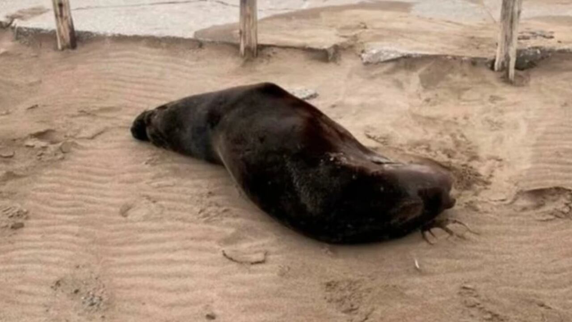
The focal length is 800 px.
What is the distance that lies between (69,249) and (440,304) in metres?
2.36

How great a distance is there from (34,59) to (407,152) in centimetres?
407

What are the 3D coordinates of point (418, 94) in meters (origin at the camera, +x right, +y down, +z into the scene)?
(1.15, -0.58, 6.94)

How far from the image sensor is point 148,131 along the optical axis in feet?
21.1

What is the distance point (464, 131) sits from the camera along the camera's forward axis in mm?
6359

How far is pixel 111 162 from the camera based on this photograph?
6199 millimetres

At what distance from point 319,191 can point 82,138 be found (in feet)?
8.45

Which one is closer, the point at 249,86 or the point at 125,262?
the point at 125,262

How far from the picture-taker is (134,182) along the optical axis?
5902mm

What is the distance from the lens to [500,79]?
23.2 ft

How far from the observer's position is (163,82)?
7438 mm

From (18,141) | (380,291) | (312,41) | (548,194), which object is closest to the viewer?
(380,291)

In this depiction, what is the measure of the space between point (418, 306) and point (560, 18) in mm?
4769

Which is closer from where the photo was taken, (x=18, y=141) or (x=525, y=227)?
(x=525, y=227)

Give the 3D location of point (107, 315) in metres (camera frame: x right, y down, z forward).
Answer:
(-1.01, 0.88, 4.54)

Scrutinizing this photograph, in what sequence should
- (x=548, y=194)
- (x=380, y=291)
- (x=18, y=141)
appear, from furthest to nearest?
(x=18, y=141) > (x=548, y=194) > (x=380, y=291)

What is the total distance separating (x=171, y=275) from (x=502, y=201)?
228 cm

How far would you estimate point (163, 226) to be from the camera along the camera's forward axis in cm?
533

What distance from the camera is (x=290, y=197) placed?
492cm

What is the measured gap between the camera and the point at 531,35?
7.66 metres

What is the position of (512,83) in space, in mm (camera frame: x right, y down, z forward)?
(1994, -678, 7023)

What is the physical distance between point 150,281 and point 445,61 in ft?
12.1
